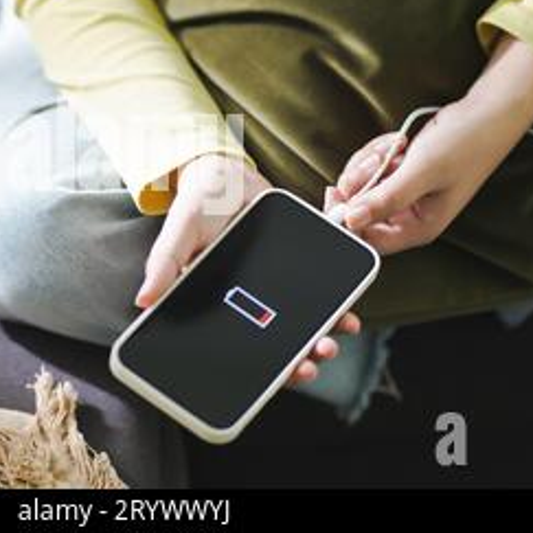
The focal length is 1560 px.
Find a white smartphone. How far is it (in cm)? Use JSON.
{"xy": [244, 316], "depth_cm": 87.9}
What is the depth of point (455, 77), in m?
0.94
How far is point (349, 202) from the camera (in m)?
0.90
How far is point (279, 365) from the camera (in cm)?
86.5
